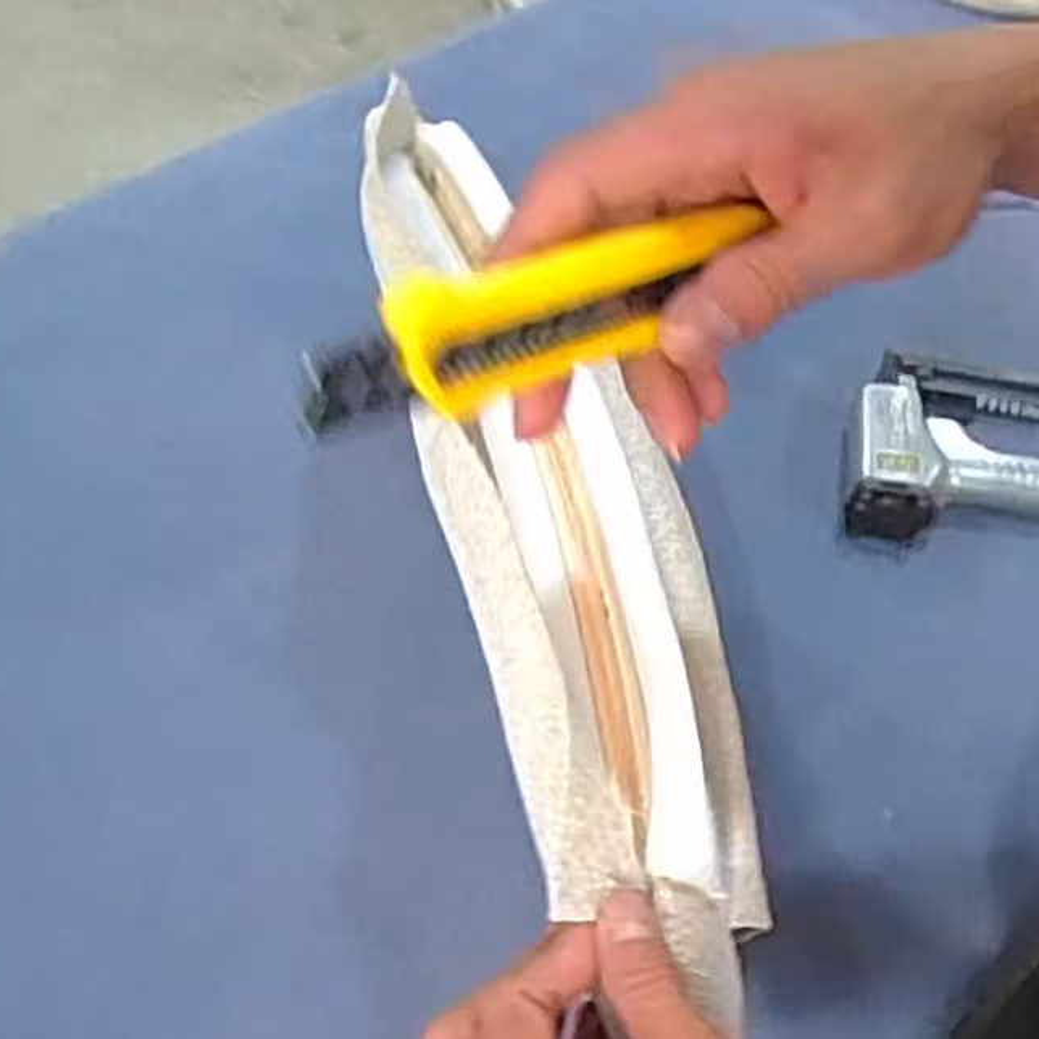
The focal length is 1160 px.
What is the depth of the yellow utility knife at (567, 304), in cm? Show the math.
Edge pixels: (302, 416), (771, 221)
Actual size across the line of sight ≈ 11.8 cm
Size in the image = √((771 − 302)² + (416 − 221)²) = 508 px
Depth = focal length × actual size / size in the image = 1160 × 11.8 / 508 = 26.9 cm
